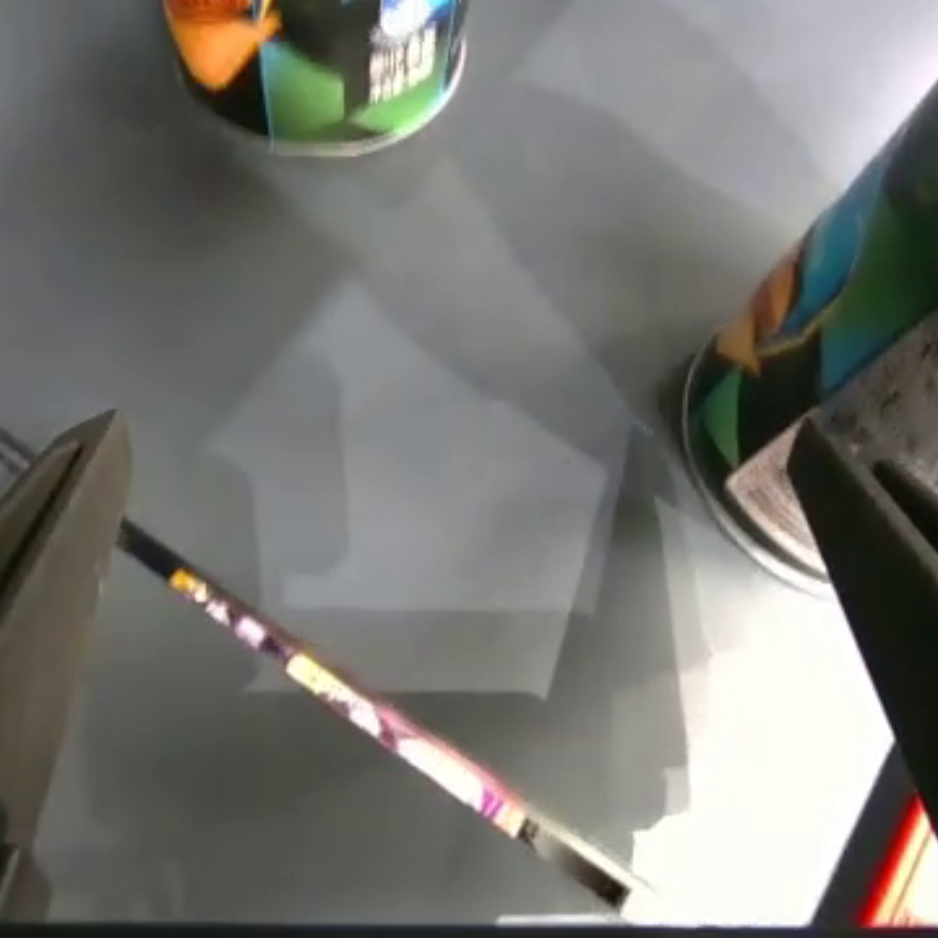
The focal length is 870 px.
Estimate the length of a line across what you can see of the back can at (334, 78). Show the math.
Real size ≈ 6.1 cm
Endpoints: (183, 78), (459, 78)
Size in the image = 459 - 183 = 276 px
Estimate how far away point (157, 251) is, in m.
0.184
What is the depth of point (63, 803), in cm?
14.8
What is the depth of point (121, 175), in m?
0.189
